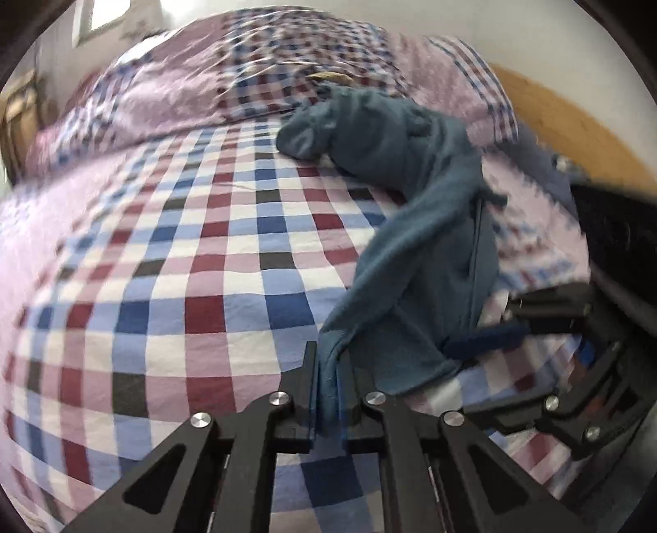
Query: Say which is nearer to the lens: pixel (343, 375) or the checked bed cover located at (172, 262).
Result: pixel (343, 375)
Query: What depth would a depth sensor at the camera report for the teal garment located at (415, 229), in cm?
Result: 15.9
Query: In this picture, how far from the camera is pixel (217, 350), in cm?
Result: 12.2
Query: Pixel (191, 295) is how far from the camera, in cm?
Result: 13.9
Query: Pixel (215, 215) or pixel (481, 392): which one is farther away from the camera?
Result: pixel (215, 215)
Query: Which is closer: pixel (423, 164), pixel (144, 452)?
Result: pixel (144, 452)
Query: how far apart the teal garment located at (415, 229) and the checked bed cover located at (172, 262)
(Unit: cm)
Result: 17.4
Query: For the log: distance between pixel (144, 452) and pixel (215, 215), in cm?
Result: 19.8
